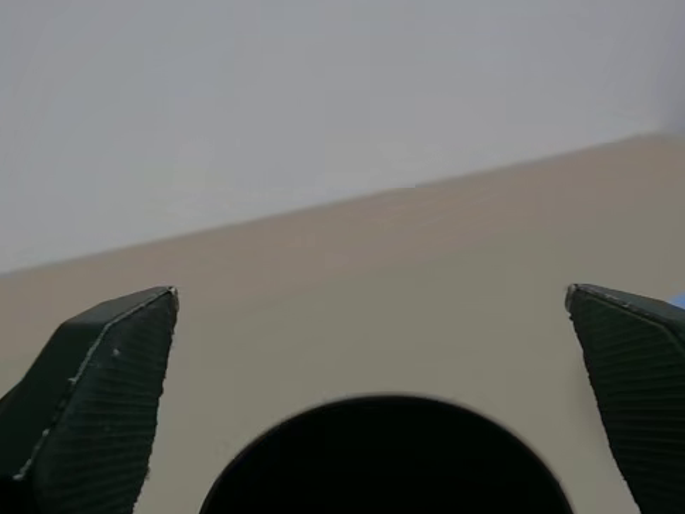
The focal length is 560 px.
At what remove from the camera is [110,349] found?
7.2cm

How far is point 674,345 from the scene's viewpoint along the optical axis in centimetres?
7.3

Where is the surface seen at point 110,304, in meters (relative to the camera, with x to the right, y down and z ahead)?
(-0.038, 0.008, 0.089)

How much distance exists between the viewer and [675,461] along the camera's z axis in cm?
7.3

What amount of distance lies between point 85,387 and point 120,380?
1.0 cm

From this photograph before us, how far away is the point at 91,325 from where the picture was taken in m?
0.073

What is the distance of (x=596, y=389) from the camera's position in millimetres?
94

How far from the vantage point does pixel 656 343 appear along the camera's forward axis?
0.077 metres

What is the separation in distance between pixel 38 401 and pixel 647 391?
79 mm

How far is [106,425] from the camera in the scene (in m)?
0.069

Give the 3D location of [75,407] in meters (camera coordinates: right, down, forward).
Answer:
(-0.030, 0.017, 0.061)

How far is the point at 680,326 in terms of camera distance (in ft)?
0.246

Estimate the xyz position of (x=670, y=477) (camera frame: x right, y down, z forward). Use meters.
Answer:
(0.044, 0.030, 0.074)

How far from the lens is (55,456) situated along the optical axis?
0.057 m
